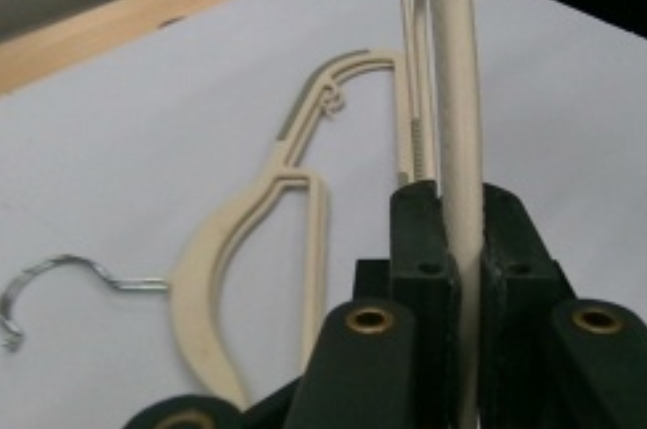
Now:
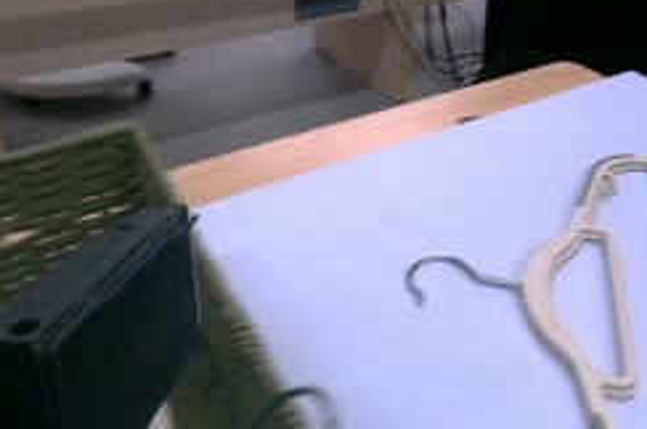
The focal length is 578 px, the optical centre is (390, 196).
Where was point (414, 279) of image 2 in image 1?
[12, 308]
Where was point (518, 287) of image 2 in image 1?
[168, 290]
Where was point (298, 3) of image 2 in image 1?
out of view
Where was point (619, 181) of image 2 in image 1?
[348, 89]
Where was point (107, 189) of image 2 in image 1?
out of view
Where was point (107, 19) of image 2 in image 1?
out of view
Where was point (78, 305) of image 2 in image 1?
on the gripper
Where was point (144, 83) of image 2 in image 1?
out of view
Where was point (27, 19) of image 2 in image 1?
out of view
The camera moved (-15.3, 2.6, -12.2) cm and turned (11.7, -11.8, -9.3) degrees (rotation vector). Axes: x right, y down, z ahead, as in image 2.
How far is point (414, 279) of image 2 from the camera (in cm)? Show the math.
Match in image 1: (12, 308)
Lens distortion: small
Without the rotation = (12, 308) rotated by (-11.7, 11.8, 9.3) degrees = (129, 366)
Disparity in x = 129 - 414 = -285 px
Pixels from centre = 129 - 390 = -261 px
Depth = (focal length * move right - pixels from centre * move ahead) / disparity = (578 * (-15.3) - (-261) * (-12.2)) / (-285) = (-8843.4 - 3184.2) / (-285) = -12027.6 / (-285) = 42.2 cm
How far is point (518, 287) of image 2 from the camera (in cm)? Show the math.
Match in image 1: (168, 290)
Lens distortion: small
Without the rotation = (168, 290) rotated by (-11.7, 11.8, 9.3) degrees = (268, 379)
Disparity in x = 268 - 518 = -250 px
Pixels from centre = 268 - 390 = -122 px
Depth = (focal length * move right - pixels from centre * move ahead) / disparity = (578 * (-15.3) - (-122) * (-12.2)) / (-250) = (-8843.4 - 1488.4) / (-250) = -10331.8 / (-250) = 41.3 cm
